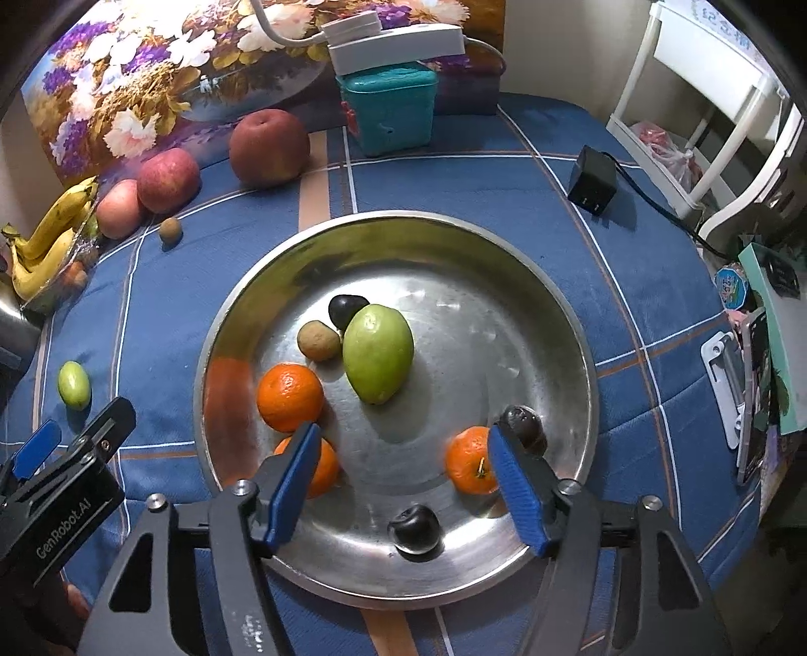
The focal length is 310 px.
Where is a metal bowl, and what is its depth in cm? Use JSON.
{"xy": [500, 338], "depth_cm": 19.1}
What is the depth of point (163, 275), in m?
0.213
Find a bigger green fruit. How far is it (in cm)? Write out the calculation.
Pixel: (377, 344)
Edge pixels: (372, 404), (382, 306)
Span in the image = √((382 - 372)² + (404 - 306)²) = 99 px
Physical span ≈ 5.2 cm
Depth = focal length · physical span / span in the image = 310 · 5.2 / 99 = 16.3 cm
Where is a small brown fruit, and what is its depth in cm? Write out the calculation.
Pixel: (318, 342)
Edge pixels: (300, 330), (336, 355)
Span in the image = √((336 - 300)² + (355 - 330)²) = 44 px
Physical span ≈ 2.6 cm
Depth = focal length · physical span / span in the image = 310 · 2.6 / 44 = 18.3 cm
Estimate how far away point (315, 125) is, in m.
0.270
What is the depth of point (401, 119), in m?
0.220
